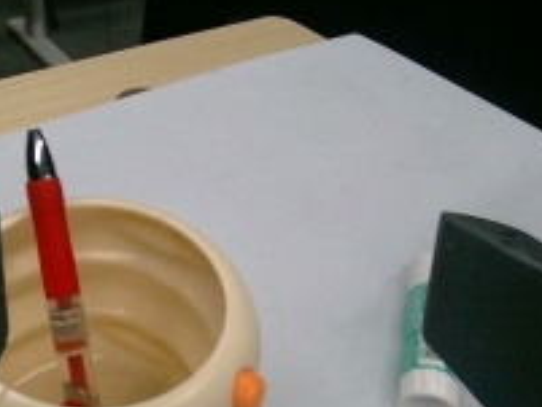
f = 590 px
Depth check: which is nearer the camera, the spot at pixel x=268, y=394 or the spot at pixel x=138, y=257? Closer: the spot at pixel x=138, y=257
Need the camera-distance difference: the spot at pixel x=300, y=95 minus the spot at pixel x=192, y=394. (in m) 0.339 meters more distance.
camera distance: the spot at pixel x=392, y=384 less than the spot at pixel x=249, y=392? nope
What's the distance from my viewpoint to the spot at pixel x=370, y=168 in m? Estimated at 0.428 meters.
